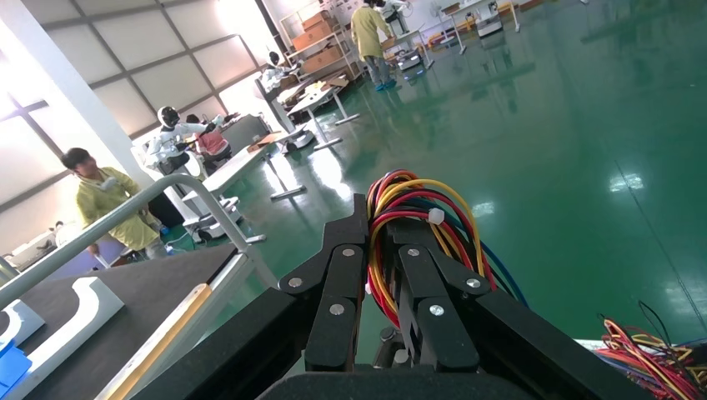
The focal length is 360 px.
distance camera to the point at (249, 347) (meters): 0.084
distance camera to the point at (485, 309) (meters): 0.097
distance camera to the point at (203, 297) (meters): 0.773
